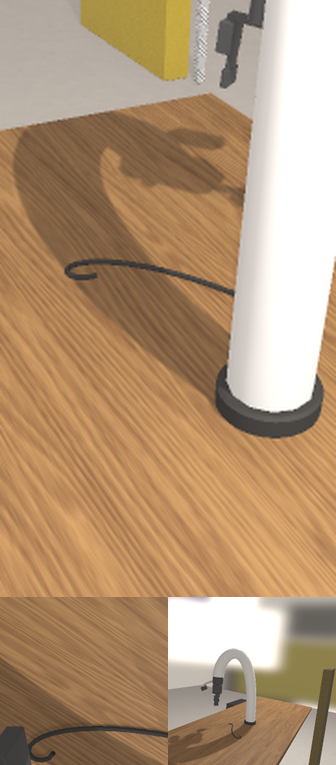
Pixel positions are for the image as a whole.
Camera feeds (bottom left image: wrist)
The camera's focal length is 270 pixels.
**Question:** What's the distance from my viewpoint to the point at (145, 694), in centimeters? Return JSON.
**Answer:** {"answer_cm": 28.3}

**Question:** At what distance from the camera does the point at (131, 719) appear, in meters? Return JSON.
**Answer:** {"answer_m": 0.302}

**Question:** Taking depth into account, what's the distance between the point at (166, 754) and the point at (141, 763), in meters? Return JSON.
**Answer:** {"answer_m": 0.035}

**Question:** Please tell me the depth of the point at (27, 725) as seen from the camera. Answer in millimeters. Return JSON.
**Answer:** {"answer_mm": 342}

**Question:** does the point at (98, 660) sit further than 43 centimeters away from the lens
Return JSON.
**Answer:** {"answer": false}

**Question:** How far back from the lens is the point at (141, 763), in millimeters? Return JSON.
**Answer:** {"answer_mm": 329}

